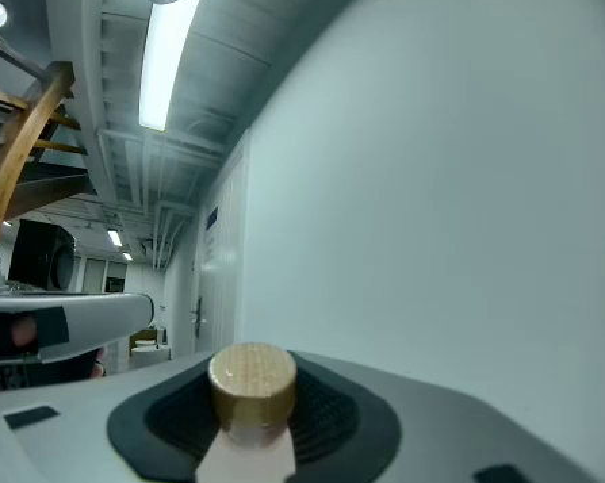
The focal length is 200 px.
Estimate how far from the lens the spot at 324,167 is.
340 millimetres
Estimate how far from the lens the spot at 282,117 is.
471 millimetres
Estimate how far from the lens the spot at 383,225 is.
247 millimetres
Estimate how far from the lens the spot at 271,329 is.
396 millimetres
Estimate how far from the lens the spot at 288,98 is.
458 millimetres
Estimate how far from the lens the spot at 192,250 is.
1146 millimetres
